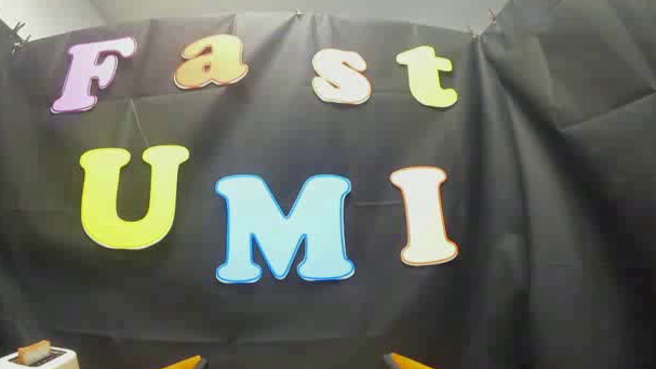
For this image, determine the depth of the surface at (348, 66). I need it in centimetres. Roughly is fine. 104
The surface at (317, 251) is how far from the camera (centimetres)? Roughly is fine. 83
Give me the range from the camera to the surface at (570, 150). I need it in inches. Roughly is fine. 28
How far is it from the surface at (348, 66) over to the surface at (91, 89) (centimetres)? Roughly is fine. 84
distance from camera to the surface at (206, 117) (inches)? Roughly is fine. 37
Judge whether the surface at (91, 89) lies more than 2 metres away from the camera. Nope
